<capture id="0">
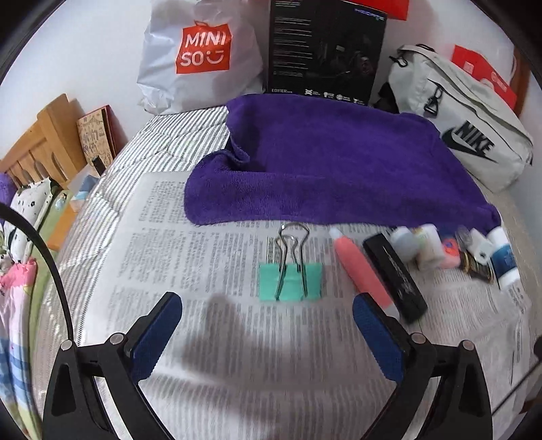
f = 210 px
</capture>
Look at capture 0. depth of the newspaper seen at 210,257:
15.5 centimeters
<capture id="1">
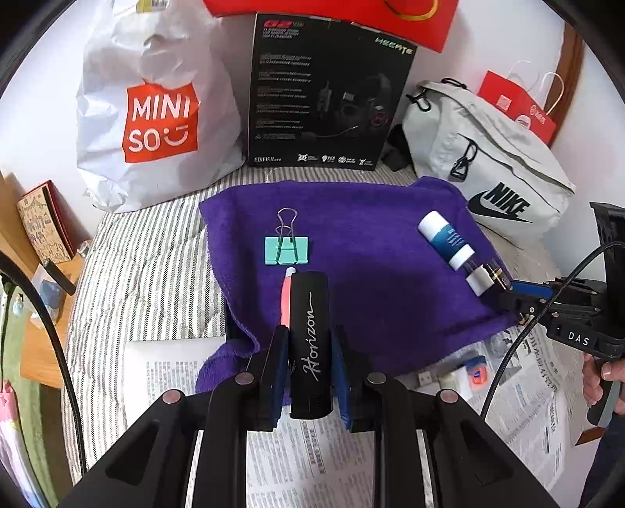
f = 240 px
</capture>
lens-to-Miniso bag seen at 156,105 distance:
15.2 centimeters
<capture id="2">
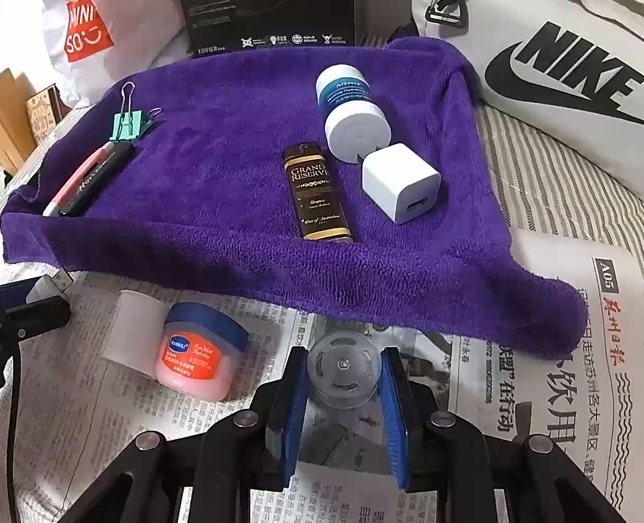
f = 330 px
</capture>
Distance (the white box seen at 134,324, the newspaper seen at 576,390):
19.1 centimeters
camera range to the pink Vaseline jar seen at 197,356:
11.4 centimeters
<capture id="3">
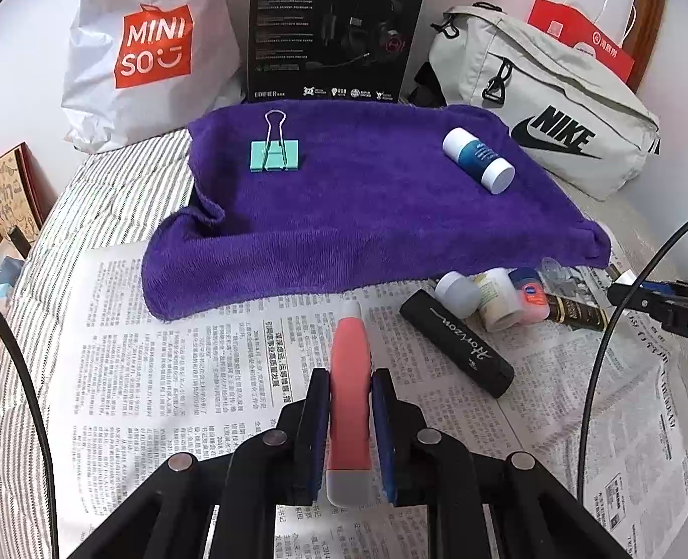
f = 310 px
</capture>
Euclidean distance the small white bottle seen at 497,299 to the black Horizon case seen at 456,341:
3.7 centimeters
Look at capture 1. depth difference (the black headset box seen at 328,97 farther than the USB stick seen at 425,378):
6.4 centimeters
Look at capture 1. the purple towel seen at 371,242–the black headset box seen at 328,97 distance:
20.0 centimeters
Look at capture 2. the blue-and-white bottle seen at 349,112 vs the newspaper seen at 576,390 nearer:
the newspaper
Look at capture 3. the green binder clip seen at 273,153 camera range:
24.7 centimeters
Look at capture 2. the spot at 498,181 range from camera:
17.8 centimeters
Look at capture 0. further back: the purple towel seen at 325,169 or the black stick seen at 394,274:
the purple towel
